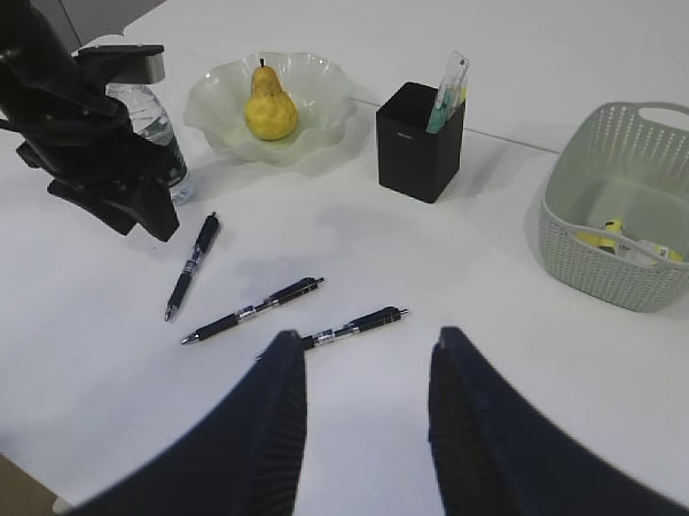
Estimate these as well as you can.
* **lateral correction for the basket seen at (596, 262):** Right.
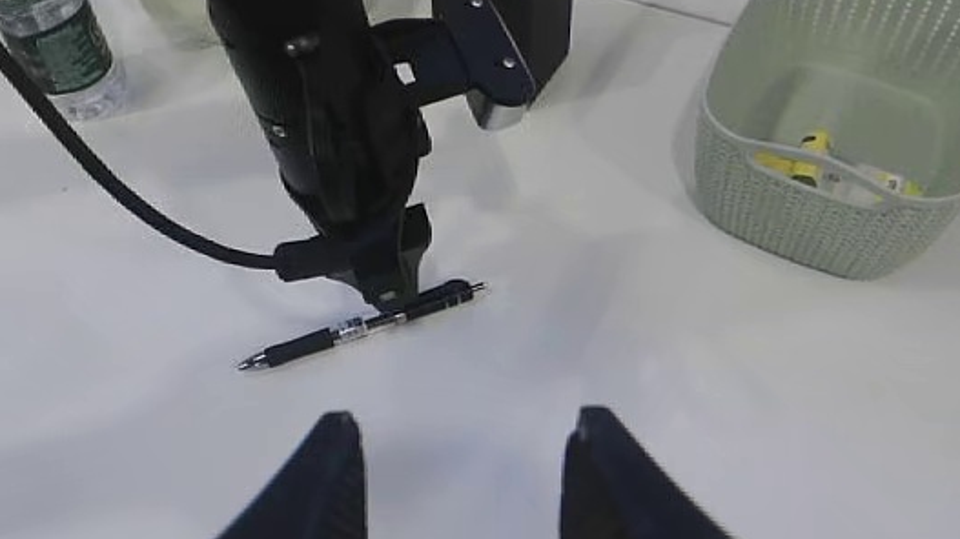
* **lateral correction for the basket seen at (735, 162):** Right.
